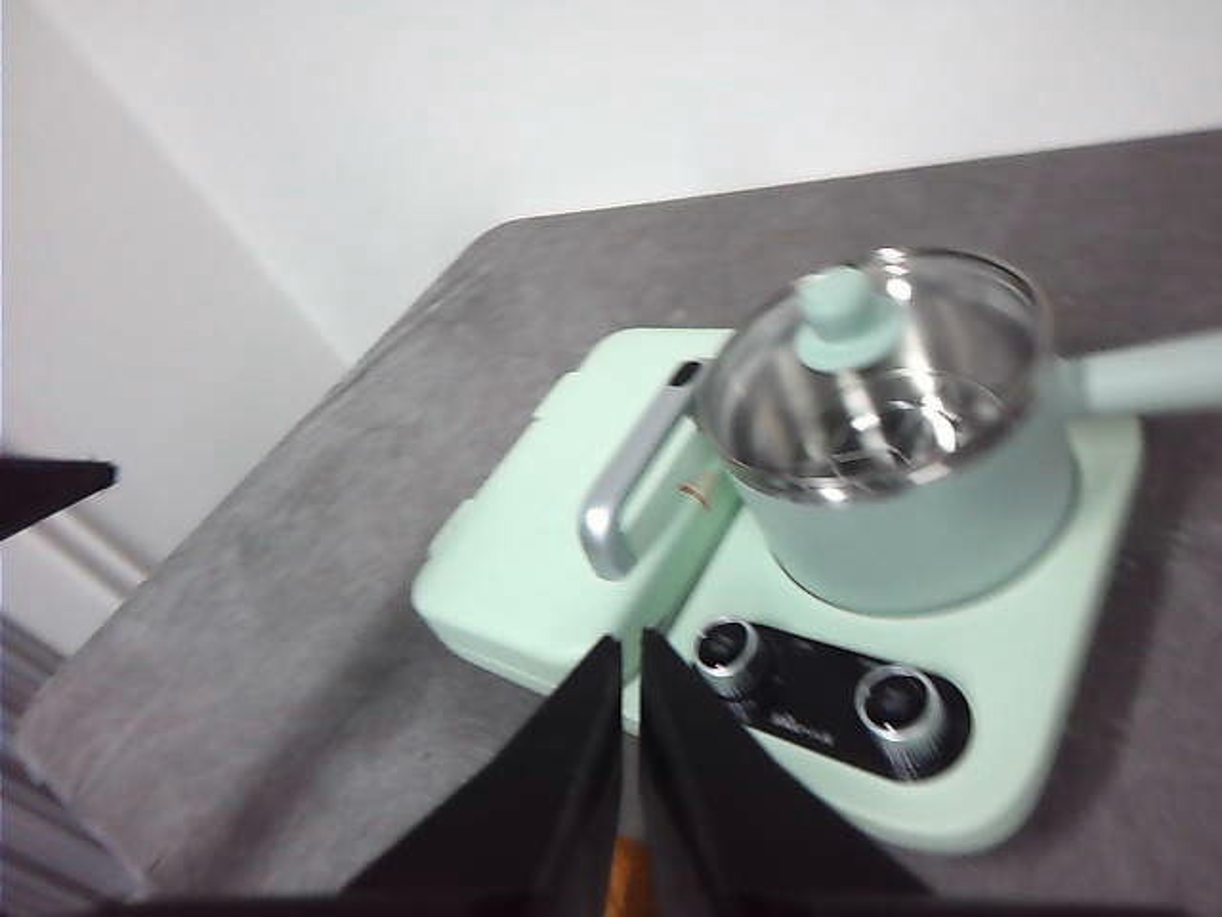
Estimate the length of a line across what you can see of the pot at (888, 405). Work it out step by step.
Real span ≈ 17.7 cm
Edge pixels: (880, 612), (928, 248)
Span in the image = √((928 - 880)² + (612 - 248)²) = 367 px
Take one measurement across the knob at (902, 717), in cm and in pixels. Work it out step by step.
Real span ≈ 3.1 cm
Edge pixels: (873, 737), (938, 693)
Span in the image = √((938 - 873)² + (737 - 693)²) = 78 px
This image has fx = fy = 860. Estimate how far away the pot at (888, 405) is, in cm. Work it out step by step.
Depth = focal length × real span / span in the image = 860 × 17.7 / 367 = 41.5 cm
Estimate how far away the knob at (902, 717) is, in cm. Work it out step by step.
Depth = focal length × real span / span in the image = 860 × 3.1 / 78 = 34.2 cm
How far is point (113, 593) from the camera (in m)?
1.511
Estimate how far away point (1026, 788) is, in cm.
32.7
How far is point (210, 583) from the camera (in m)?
0.815
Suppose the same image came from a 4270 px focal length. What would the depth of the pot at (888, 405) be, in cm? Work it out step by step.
Depth = focal length × real span / span in the image = 4270 × 17.7 / 367 = 205.9 cm
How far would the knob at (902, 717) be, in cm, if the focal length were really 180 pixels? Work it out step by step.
Depth = focal length × real span / span in the image = 180 × 3.1 / 78 = 7.2 cm
